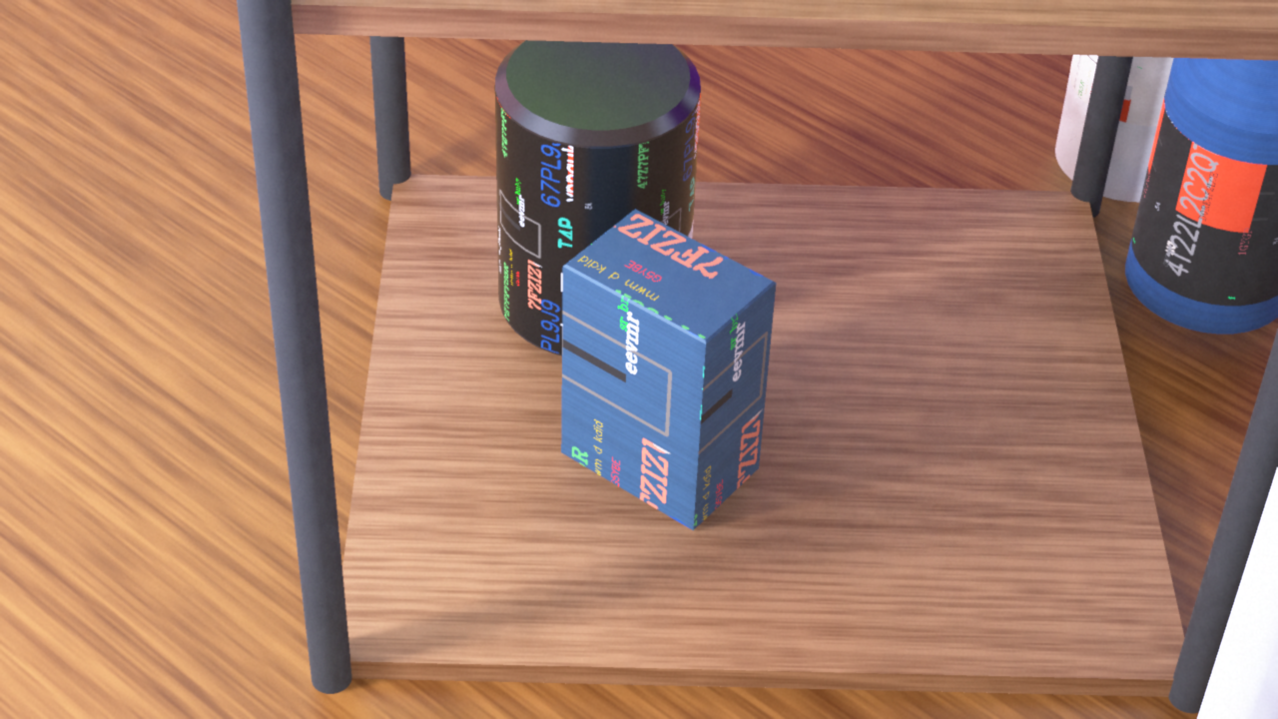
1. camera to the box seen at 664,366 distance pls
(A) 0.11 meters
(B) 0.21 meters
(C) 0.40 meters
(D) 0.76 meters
D
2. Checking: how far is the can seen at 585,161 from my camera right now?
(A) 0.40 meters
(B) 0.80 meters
B
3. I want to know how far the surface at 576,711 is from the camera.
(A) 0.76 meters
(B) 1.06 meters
A
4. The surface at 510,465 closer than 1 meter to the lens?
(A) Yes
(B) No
A
